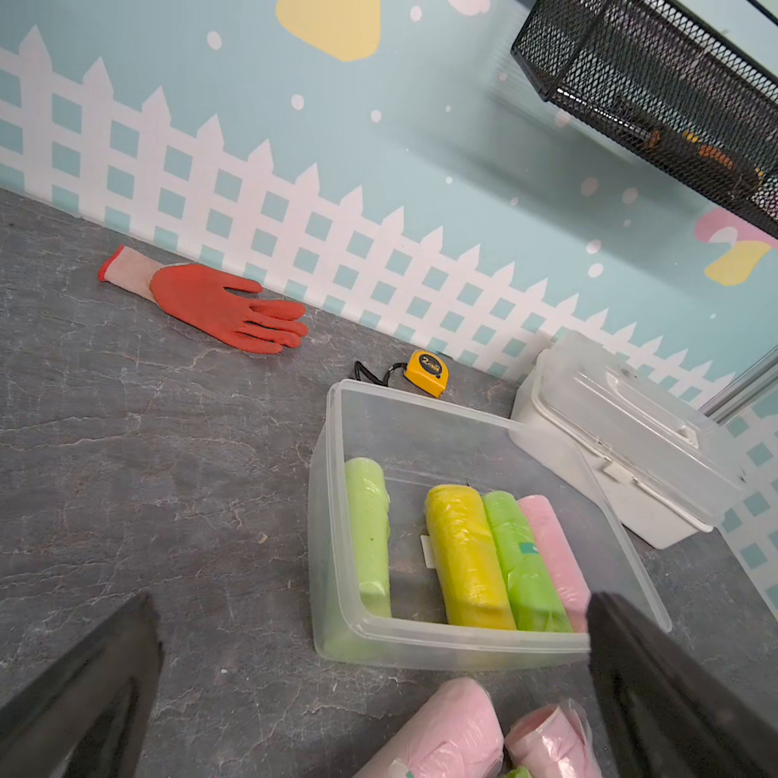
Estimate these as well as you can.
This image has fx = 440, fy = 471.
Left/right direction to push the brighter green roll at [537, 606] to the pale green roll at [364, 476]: left.
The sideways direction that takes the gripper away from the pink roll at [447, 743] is left.
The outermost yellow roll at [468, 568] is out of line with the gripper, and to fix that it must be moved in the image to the left.
